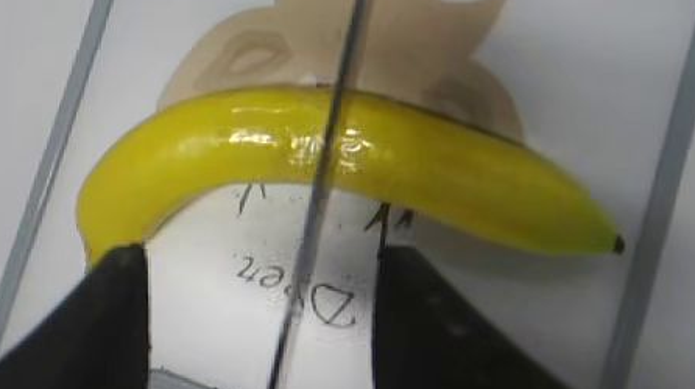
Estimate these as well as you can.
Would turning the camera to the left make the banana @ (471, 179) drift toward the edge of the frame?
Yes

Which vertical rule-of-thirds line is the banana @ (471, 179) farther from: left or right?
Left

